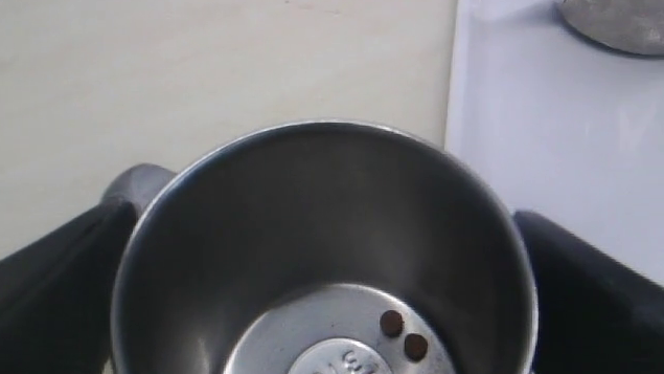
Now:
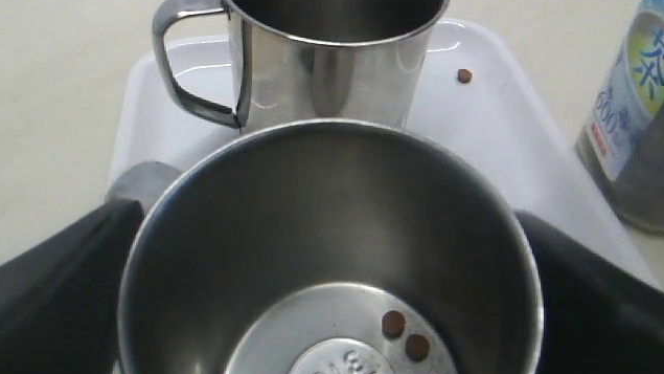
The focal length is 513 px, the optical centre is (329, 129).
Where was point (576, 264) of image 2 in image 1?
on the gripper
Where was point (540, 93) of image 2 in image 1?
out of view
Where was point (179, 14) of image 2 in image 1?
out of view
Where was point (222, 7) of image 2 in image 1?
out of view
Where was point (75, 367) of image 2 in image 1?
on the gripper
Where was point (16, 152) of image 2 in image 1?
[375, 3]
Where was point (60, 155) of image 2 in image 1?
[407, 10]
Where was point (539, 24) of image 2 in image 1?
out of view
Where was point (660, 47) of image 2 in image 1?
out of view
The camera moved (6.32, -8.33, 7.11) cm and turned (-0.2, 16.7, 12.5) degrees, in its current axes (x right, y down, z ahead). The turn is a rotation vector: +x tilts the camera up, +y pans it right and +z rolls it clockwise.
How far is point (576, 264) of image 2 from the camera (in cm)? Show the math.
In image 1: it moves with the camera, so can't triangulate
Estimated depth ~ 8.5 cm
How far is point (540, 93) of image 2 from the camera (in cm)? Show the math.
In image 1: out of view, so can't triangulate
Estimated depth ~ 26.6 cm
